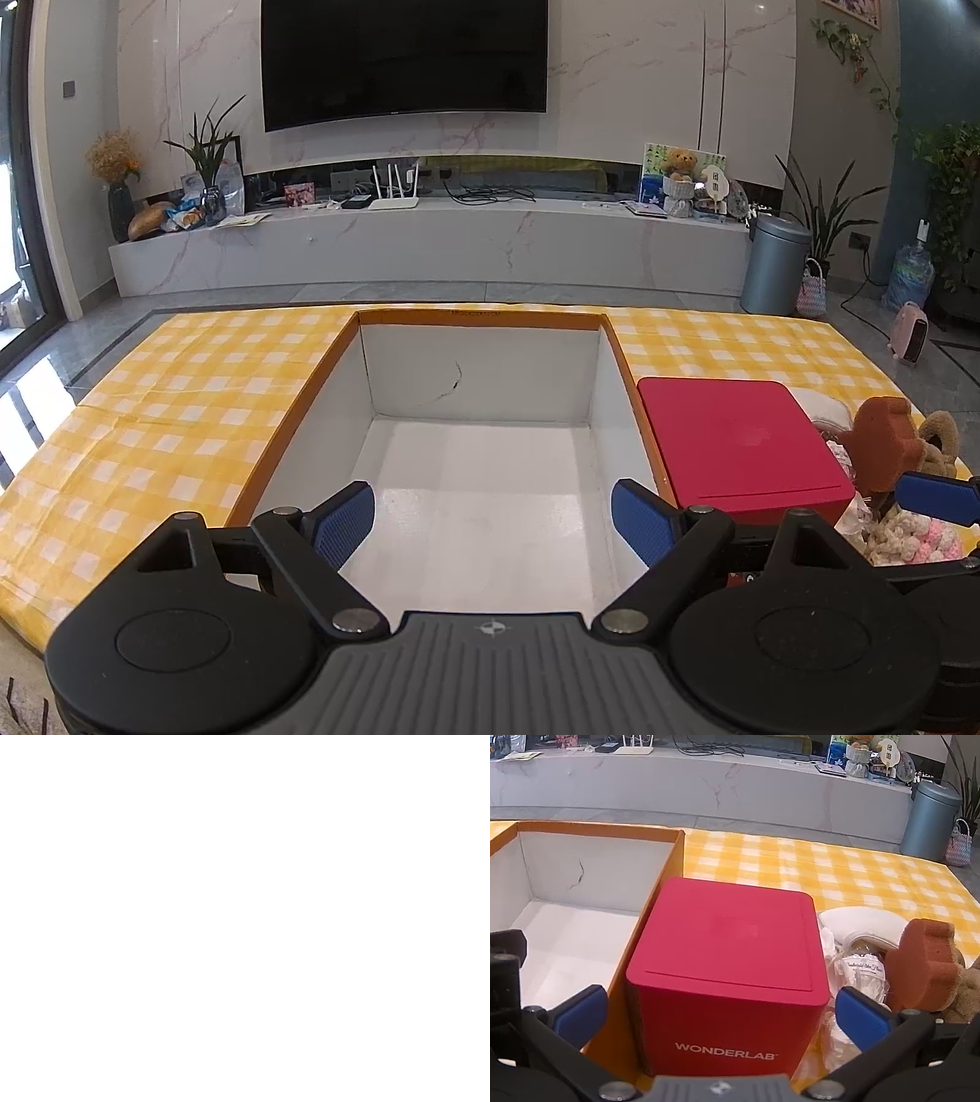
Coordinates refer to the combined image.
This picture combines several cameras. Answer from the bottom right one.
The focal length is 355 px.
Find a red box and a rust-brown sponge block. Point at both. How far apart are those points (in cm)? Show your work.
Red box: pixel (728, 964), depth: about 19.9 cm
Rust-brown sponge block: pixel (926, 958), depth: about 21.9 cm
Gap across the image: about 13.9 cm
Depth gap = 21.9 - 19.9 = 2.0 cm
Total distance = sqrt(gap across the image^2 + depth gap^2) = sqrt(13.9^2 + 2.0^2) = 14.0 cm
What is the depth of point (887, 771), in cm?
161.8
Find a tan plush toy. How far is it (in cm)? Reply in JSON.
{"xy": [979, 983], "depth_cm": 21.9}
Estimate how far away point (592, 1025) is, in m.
0.112
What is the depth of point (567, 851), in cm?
37.0
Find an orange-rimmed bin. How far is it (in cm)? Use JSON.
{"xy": [675, 849], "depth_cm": 32.1}
